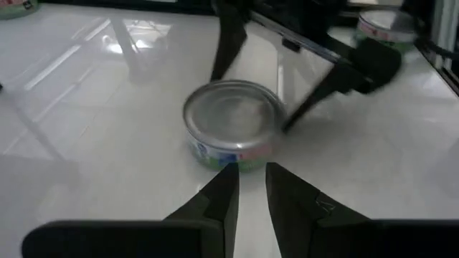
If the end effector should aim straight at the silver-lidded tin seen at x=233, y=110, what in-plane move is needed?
0.009 m to the left, then 0.005 m up.
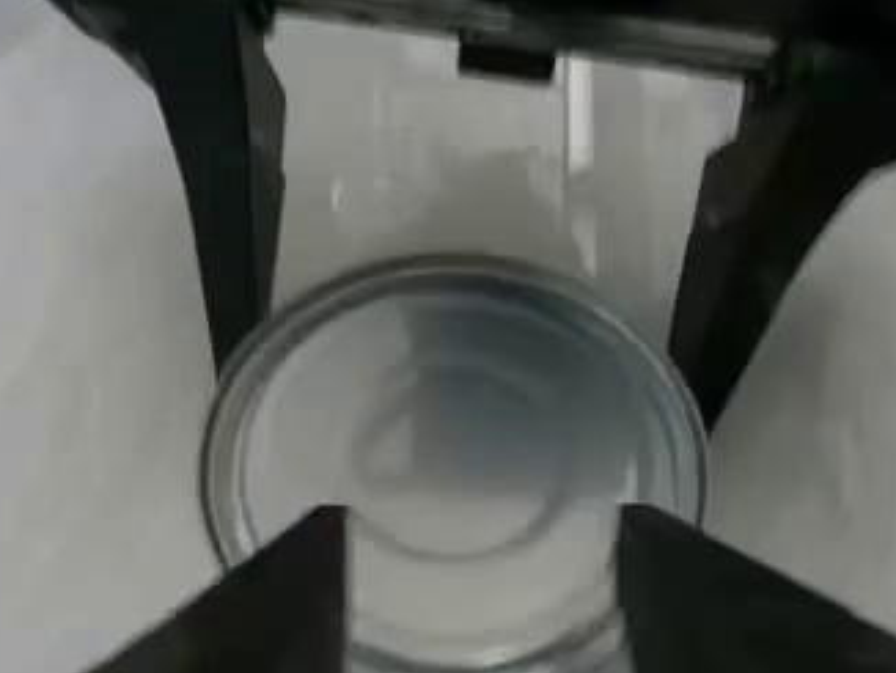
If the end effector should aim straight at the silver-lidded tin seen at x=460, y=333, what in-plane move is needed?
0.000 m to the left, then 0.011 m up.
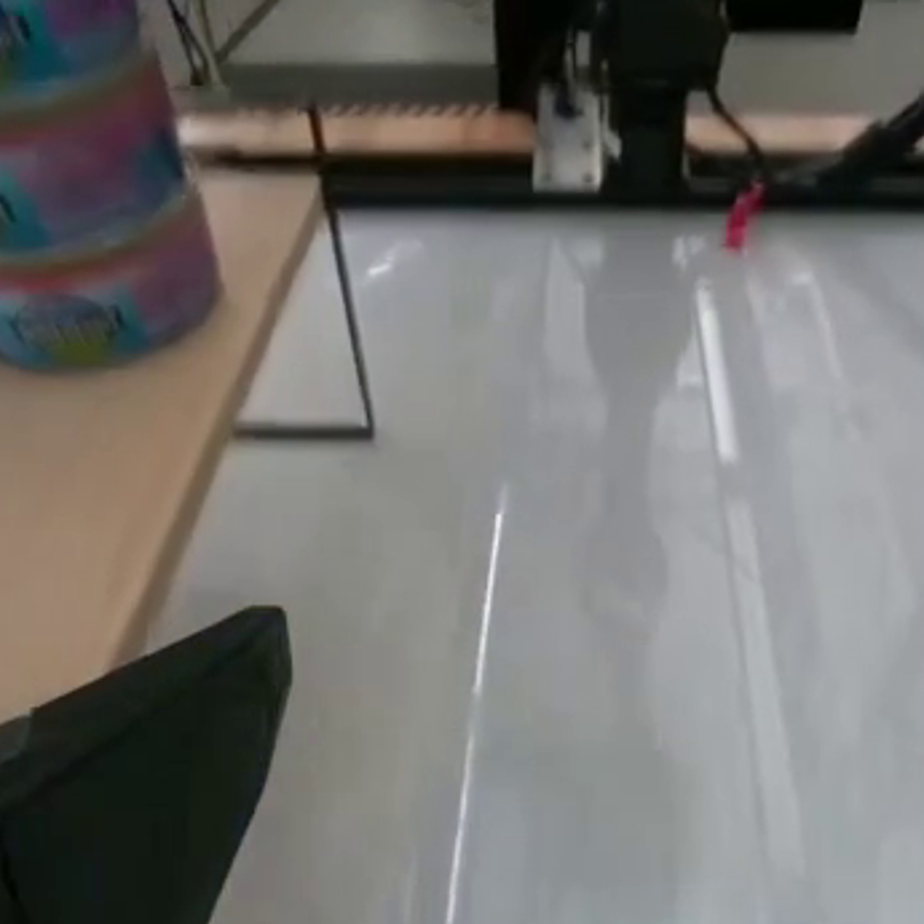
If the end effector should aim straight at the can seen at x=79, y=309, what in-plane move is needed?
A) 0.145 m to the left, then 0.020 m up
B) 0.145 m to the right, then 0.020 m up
A
